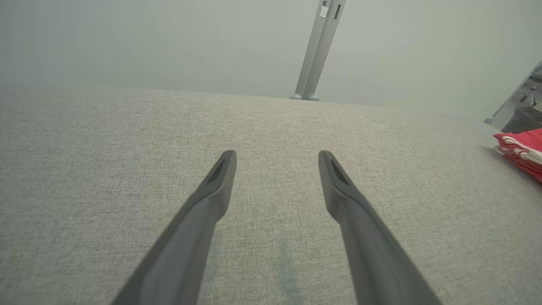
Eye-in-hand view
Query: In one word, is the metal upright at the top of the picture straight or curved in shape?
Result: Straight
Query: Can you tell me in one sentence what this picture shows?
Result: A two-fingered gripper is held over a mostly empty, pale speckled surface, with metal posts near a plain wall behind it and something red at the right edge.
Query: If you measured from the camera, would pixel (252, 52) or pixel (484, 276) be closer?
Result: pixel (484, 276)
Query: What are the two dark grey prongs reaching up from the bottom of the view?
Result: The fingers of a gripper
Query: Tell me which of pixel (211, 104) and pixel (87, 41) is more distant from the lens.
Result: pixel (87, 41)
Query: How much further away from here is pixel (325, 14) than pixel (428, 242)? Roughly is fine.
Result: 37cm
Query: Range to the metal post at (319, 46)? Roughly is fine.
Result: 59cm
